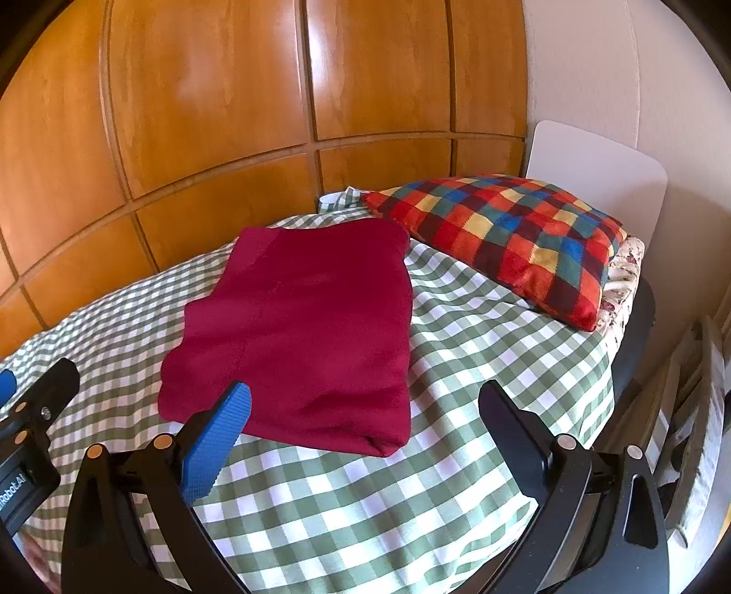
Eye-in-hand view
Depth estimate for the multicoloured checked pillow at 511,241, please. Give it in m. Answer: 0.327 m
Check whether the distance from the camera to the surface at 502,480 is below 0.1 m. Yes or no? Answer: no
Need to know the nearer one: the surface at 475,273 or the surface at 588,300. Answer: the surface at 588,300
